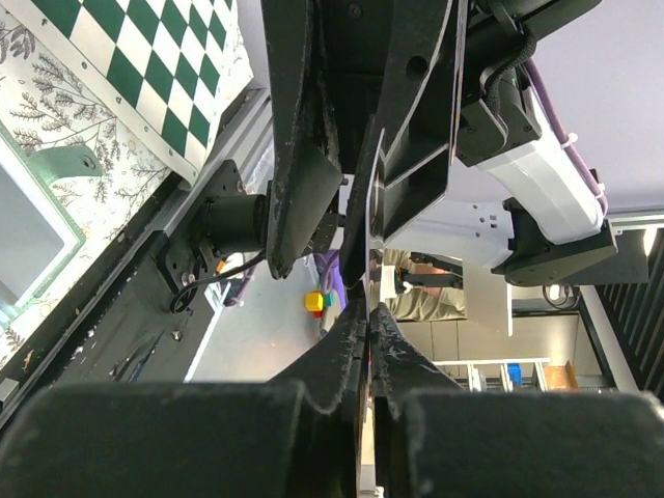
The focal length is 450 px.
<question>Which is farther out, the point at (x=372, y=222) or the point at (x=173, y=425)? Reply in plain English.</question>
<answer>The farther one is the point at (x=372, y=222).</answer>
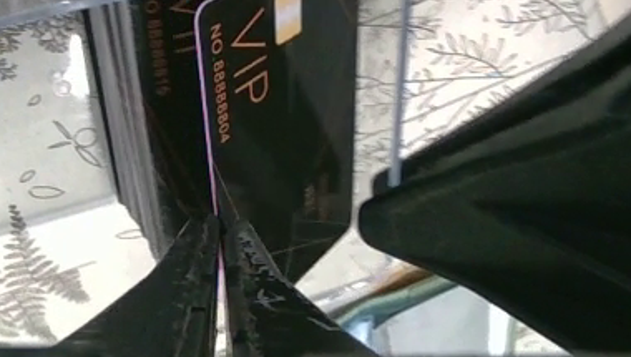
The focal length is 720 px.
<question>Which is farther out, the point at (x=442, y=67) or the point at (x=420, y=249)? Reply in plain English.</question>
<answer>The farther one is the point at (x=442, y=67).</answer>
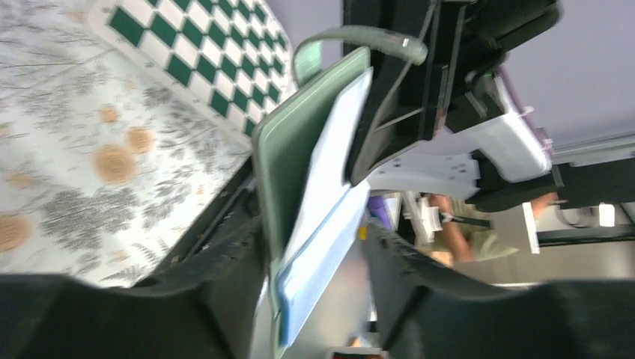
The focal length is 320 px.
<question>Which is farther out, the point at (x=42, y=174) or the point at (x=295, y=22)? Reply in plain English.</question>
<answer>The farther one is the point at (x=295, y=22).</answer>
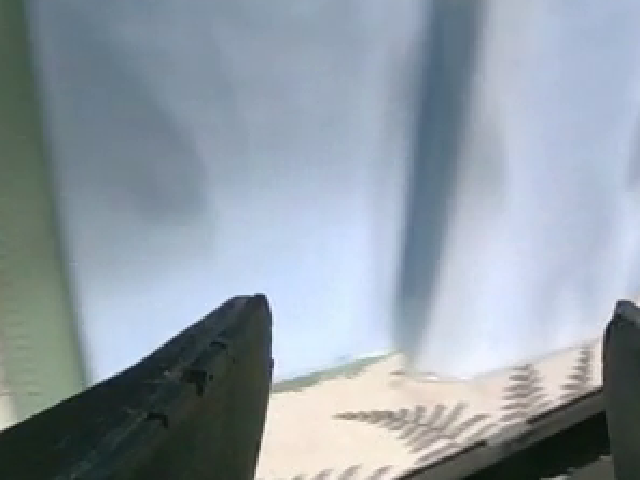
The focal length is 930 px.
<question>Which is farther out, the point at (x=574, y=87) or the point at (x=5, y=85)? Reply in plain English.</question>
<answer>The farther one is the point at (x=574, y=87).</answer>
